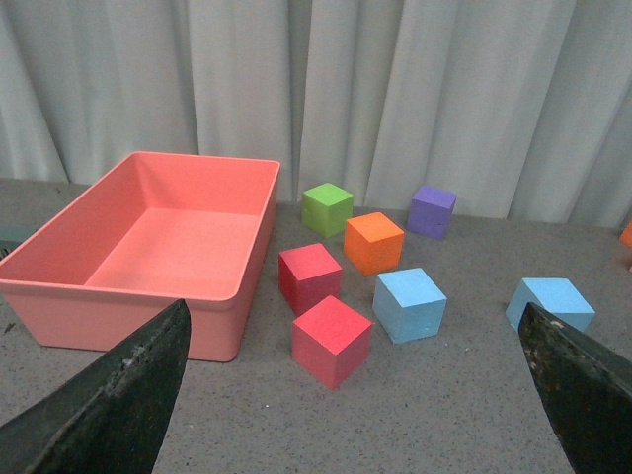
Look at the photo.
Would the purple cube at (433,204) have a bigger row number than the blue block at (409,303) in an image array where row 0 is the top? no
If the only one of the purple cube at (433,204) and the blue block at (409,303) left unmoved is the one nearest the lens, is the purple cube at (433,204) left unmoved? no
Which direction should the blue block at (409,303) be pushed, toward the camera or away from the camera, so it ends up the same distance from the lens as the purple cube at (433,204)? away from the camera
